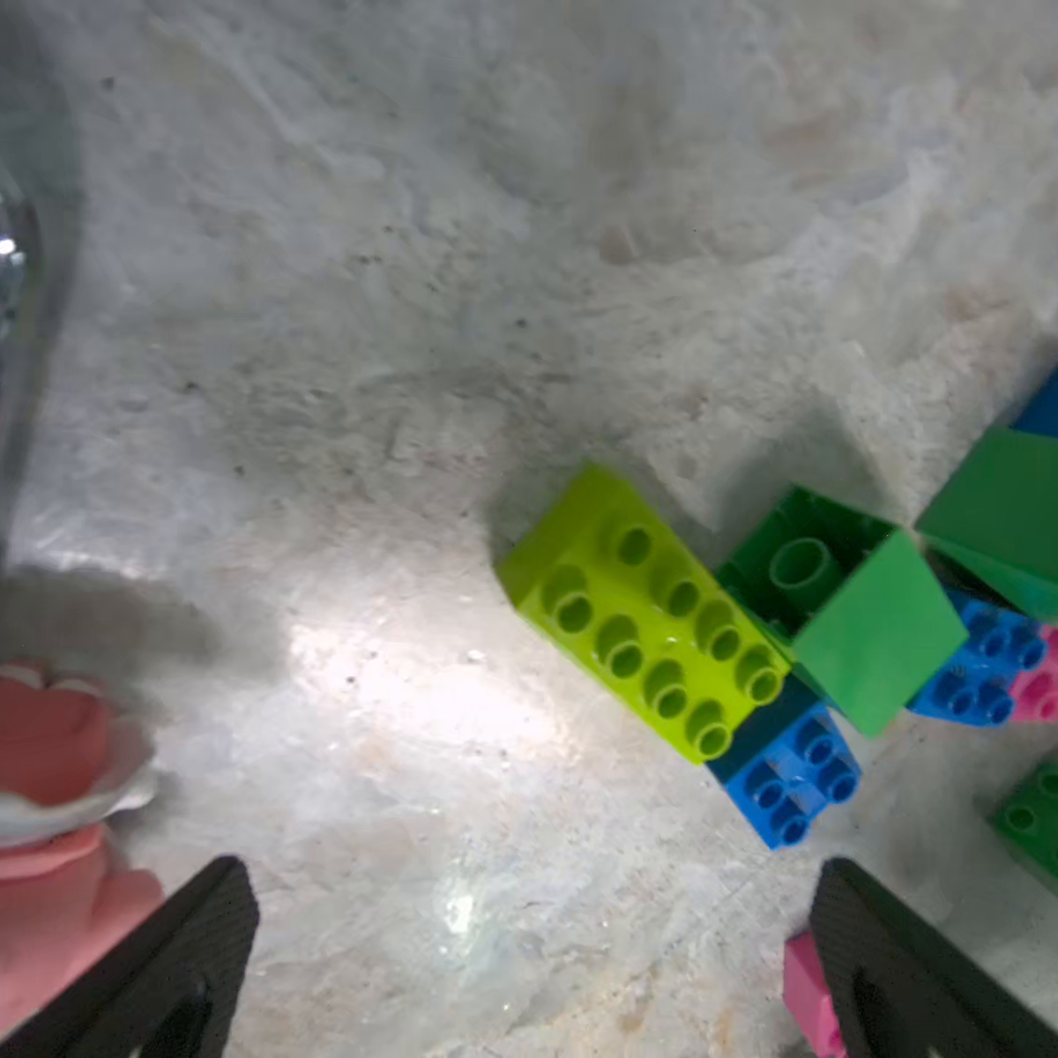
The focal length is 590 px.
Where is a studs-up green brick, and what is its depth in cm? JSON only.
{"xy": [599, 575], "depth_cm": 11.5}
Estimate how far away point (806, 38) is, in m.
0.11
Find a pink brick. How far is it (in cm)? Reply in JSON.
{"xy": [804, 997], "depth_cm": 20.7}
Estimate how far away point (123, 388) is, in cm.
10.0
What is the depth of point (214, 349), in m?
0.10
